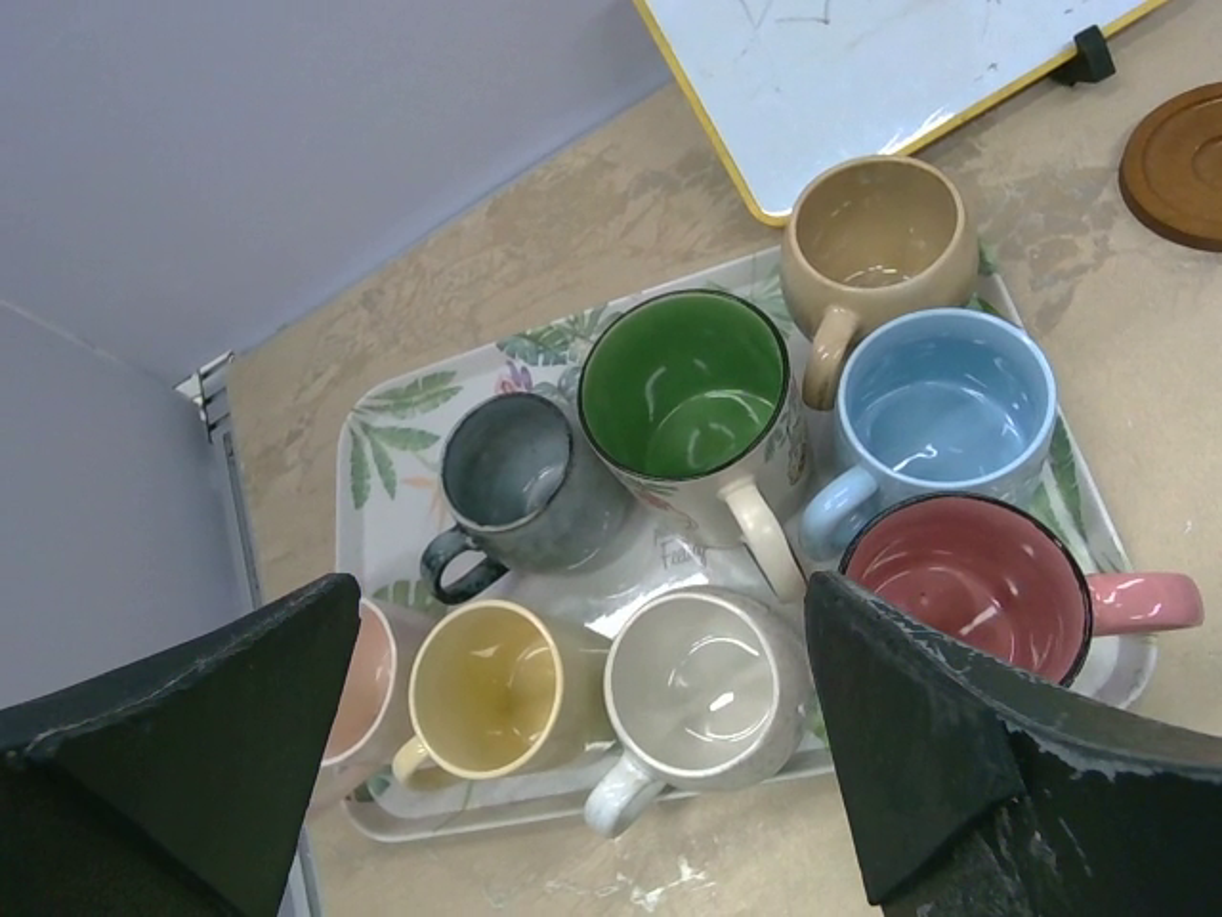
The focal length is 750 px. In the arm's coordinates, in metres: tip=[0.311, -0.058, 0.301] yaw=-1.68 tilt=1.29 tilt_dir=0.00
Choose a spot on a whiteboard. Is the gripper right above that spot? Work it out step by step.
Whiteboard: at (799, 86)
Where the gripper would land: (786, 726)
Gap right in the picture: about 0.056 m
Gap up in the picture: about 0.365 m
Picture right, in the arm's axes = (cos(yaw), sin(yaw)) = (cos(-1.68), sin(-1.68)) = (-0.109, -0.994)
Picture up, in the arm's axes = (-sin(yaw), cos(yaw)) = (0.994, -0.109)
Move = gap right * picture right + gap up * picture up = 0.056 * (-0.109, -0.994) + 0.365 * (0.994, -0.109) = (0.357, -0.095) m
Goal = tip + move = (0.311, -0.058) + (0.357, -0.095) = (0.668, -0.153) m
Distance to move = sqrt(0.357^2 + (-0.095)^2) = 0.369 m
Lined up (within 0.02 m)? 0.369 >= 0.02, so no
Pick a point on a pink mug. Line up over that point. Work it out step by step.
Pink mug: at (961, 562)
Where the gripper would land: (786, 726)
Gap right in the picture: about 0.091 m
Gap up in the picture: about 0.057 m
Picture right, in the arm's axes = (cos(yaw), sin(yaw)) = (cos(-1.68), sin(-1.68)) = (-0.109, -0.994)
Picture up, in the arm's axes = (-sin(yaw), cos(yaw)) = (0.994, -0.109)
Move = gap right * picture right + gap up * picture up = 0.091 * (-0.109, -0.994) + 0.057 * (0.994, -0.109) = (0.047, -0.097) m
Goal = tip + move = (0.311, -0.058) + (0.047, -0.097) = (0.358, -0.155) m
Distance to move = sqrt(0.047^2 + (-0.097)^2) = 0.108 m
Lined up to begin with (within 0.02 m)? 0.108 >= 0.02, so no
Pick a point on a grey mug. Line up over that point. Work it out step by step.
Grey mug: at (503, 444)
Where the gripper would land: (786, 726)
Gap right in the picture: about -0.139 m
Gap up in the picture: about 0.156 m
Picture right, in the arm's axes = (cos(yaw), sin(yaw)) = (cos(-1.68), sin(-1.68)) = (-0.109, -0.994)
Picture up, in the arm's axes = (-sin(yaw), cos(yaw)) = (0.994, -0.109)
Move = gap right * picture right + gap up * picture up = -0.139 * (-0.109, -0.994) + 0.156 * (0.994, -0.109) = (0.170, 0.121) m
Goal = tip + move = (0.311, -0.058) + (0.170, 0.121) = (0.481, 0.063) m
Distance to move = sqrt(0.170^2 + 0.121^2) = 0.209 m
Lined up to begin with (within 0.02 m)? 0.209 >= 0.02, so no
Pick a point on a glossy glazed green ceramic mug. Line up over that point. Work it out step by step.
Glossy glazed green ceramic mug: at (690, 405)
Where the gripper would land: (786, 726)
Gap right in the picture: about -0.033 m
Gap up in the picture: about 0.174 m
Picture right, in the arm's axes = (cos(yaw), sin(yaw)) = (cos(-1.68), sin(-1.68)) = (-0.109, -0.994)
Picture up, in the arm's axes = (-sin(yaw), cos(yaw)) = (0.994, -0.109)
Move = gap right * picture right + gap up * picture up = -0.033 * (-0.109, -0.994) + 0.174 * (0.994, -0.109) = (0.177, 0.014) m
Goal = tip + move = (0.311, -0.058) + (0.177, 0.014) = (0.488, -0.044) m
Distance to move = sqrt(0.177^2 + 0.014^2) = 0.178 m
Lined up to begin with (within 0.02 m)? 0.178 >= 0.02, so no
